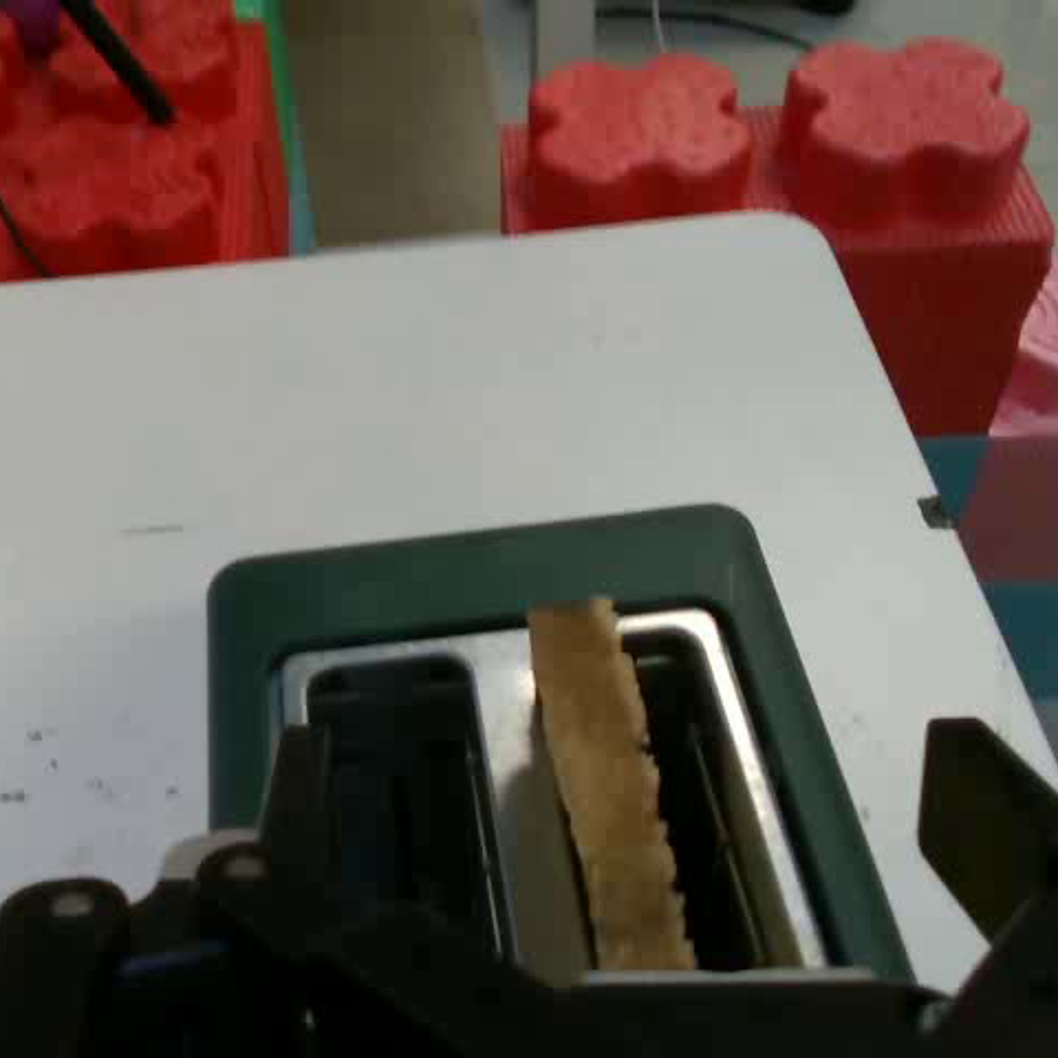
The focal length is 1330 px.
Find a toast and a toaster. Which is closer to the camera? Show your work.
Toast: pixel (616, 796), depth ≈ 20.4 cm
Toaster: pixel (333, 600), depth ≈ 30.2 cm
Comparison: 20.4 < 30.2
Answer: toast
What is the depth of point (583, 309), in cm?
61.6
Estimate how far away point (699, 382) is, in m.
0.58
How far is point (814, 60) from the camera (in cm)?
81.9
